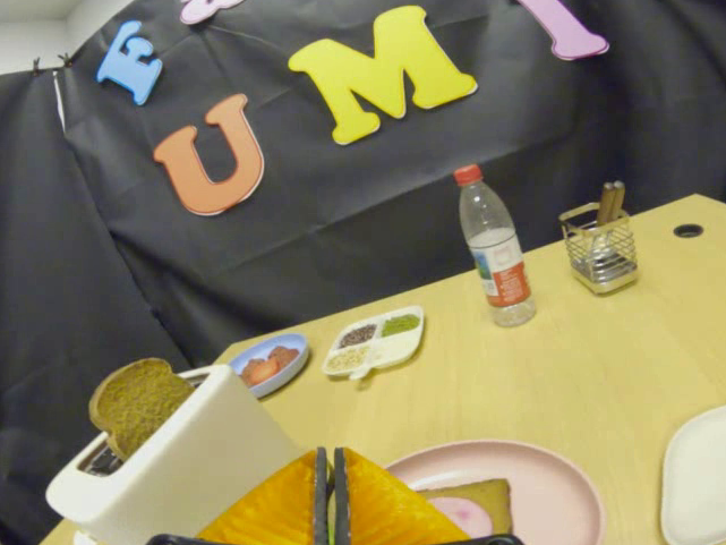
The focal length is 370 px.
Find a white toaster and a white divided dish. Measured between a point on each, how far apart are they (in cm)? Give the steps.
White toaster: pixel (177, 467), depth ≈ 19.4 cm
White divided dish: pixel (375, 339), depth ≈ 57.9 cm
Offset in the image plane ≈ 16.4 cm
Depth offset = 57.9 - 19.4 = 38.5 cm
Total distance = sqrt(offset in the image plane^2 + depth offset^2) = sqrt(16.4^2 + 38.5^2) = 41.8 cm
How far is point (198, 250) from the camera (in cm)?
93.8
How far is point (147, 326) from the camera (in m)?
0.98
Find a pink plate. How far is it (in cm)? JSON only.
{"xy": [551, 501], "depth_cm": 18.9}
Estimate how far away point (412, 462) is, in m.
0.28
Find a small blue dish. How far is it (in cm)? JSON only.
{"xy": [271, 363], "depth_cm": 63.6}
